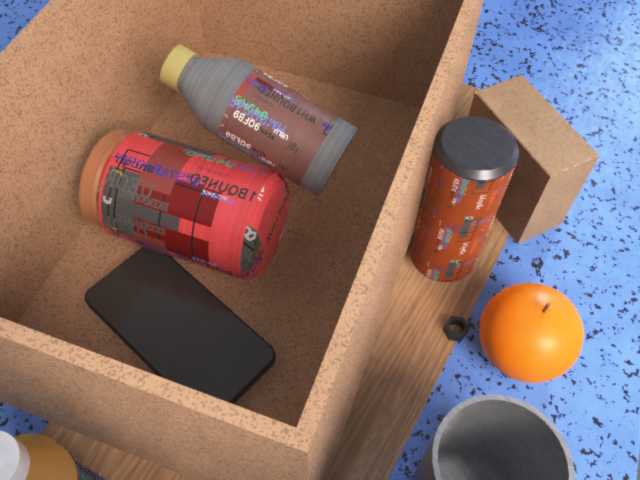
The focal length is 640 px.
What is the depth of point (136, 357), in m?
0.462
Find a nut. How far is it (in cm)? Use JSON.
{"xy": [458, 322], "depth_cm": 47.7}
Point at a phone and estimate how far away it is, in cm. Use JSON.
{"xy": [180, 326], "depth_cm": 46.7}
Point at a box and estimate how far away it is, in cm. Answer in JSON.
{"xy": [541, 158], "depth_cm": 45.6}
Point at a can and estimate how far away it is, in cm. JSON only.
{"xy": [461, 196], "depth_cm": 40.7}
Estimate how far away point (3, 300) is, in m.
0.453
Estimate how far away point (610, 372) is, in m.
0.463
